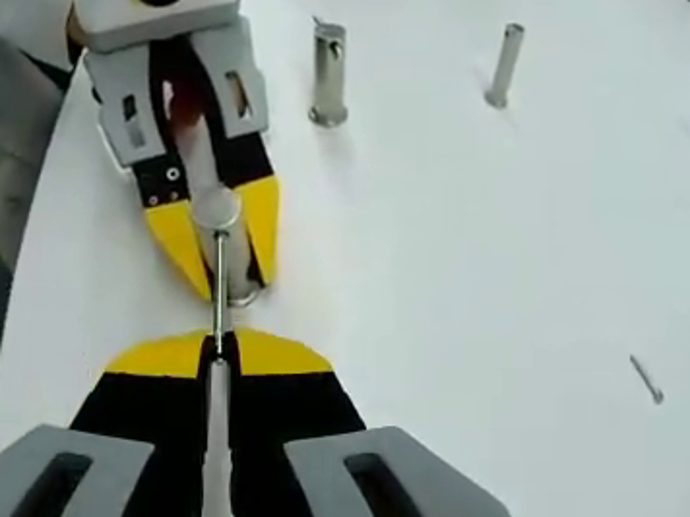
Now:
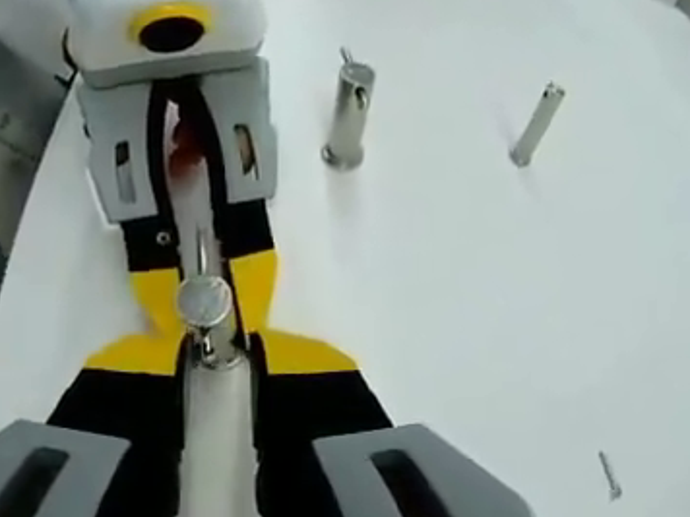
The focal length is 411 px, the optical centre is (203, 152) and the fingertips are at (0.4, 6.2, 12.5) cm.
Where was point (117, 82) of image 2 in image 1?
[119, 45]
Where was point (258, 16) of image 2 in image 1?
out of view
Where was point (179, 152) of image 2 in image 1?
[177, 118]
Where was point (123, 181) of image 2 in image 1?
[132, 130]
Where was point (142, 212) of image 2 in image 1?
[151, 152]
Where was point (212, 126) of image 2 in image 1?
[205, 76]
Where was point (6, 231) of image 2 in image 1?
[12, 243]
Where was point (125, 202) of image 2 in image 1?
[135, 146]
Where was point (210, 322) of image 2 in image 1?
[226, 224]
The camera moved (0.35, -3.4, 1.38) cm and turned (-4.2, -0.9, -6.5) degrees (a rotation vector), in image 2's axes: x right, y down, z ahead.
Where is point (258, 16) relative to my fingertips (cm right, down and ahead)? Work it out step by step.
Same point in image 1: out of view, so can't triangulate
Depth by eye: about 14.2 cm
Right of the camera: about 2.0 cm
Down from the camera: about -4.9 cm
From the fingertips = (right, down, depth) - fingertips = (2.0, -4.9, 14.2) - (0.4, 6.2, 12.5) = (1.6, -11.1, 1.7) cm
If I closed now, would that point be between the fingertips? no
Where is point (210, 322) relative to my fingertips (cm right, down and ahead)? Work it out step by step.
Same point in image 1: (226, 224)
Lens distortion: too large to triangulate
Depth by eye: about 12.5 cm
Right of the camera: about 0.2 cm
Down from the camera: about 5.5 cm
From the fingertips = (right, down, depth) - fingertips = (0.2, 5.5, 12.5) - (0.4, 6.2, 12.5) = (-0.2, -0.7, 0.0) cm
If I closed now, would that point be between the fingertips? yes
